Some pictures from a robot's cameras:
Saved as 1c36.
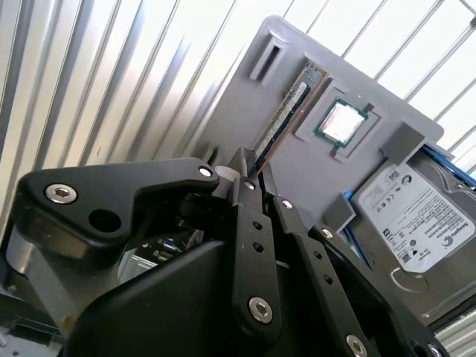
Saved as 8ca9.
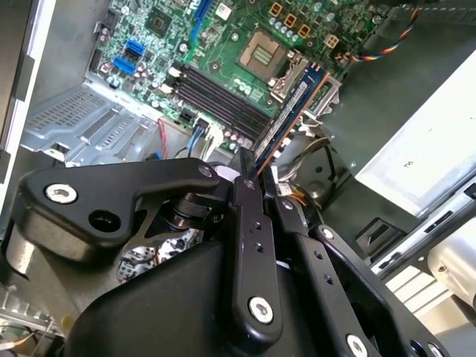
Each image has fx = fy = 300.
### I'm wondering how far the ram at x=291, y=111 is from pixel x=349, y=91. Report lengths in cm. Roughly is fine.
21 centimetres

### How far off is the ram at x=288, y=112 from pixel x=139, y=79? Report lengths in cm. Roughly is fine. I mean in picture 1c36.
18 centimetres

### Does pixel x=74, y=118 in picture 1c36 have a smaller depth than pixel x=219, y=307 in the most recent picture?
No

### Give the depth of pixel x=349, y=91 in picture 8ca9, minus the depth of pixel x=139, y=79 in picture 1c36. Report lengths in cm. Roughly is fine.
5 centimetres

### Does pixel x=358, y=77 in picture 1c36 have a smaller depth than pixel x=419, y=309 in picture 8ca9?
Yes

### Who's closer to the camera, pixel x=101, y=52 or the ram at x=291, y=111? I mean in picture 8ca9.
The ram at x=291, y=111

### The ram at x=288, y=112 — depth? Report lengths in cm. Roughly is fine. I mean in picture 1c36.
14 centimetres

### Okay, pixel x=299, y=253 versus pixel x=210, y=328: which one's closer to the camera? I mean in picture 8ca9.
Pixel x=210, y=328

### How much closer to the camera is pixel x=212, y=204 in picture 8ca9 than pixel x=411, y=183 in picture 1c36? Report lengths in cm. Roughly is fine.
15 centimetres

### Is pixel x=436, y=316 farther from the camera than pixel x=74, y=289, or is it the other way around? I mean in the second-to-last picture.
Pixel x=436, y=316

